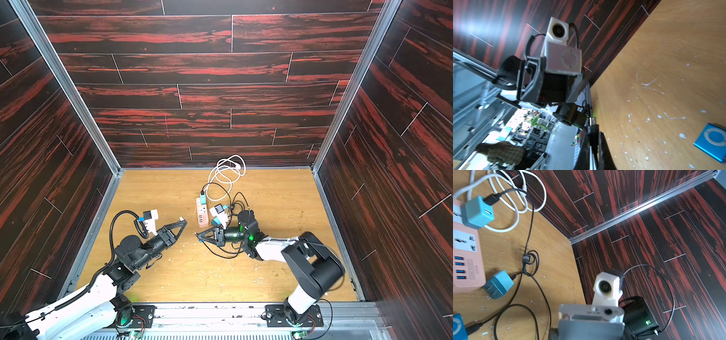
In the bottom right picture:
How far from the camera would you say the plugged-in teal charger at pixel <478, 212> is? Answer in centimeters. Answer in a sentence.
The depth of the plugged-in teal charger at pixel <478, 212> is 23.0 centimeters.

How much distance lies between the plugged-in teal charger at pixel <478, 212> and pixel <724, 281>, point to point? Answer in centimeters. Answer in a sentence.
The real-world distance between the plugged-in teal charger at pixel <478, 212> and pixel <724, 281> is approximately 94.0 centimeters.

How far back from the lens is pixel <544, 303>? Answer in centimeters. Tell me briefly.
The camera sees pixel <544, 303> at a depth of 40.8 centimeters.

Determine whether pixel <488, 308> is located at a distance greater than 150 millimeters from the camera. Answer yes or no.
Yes

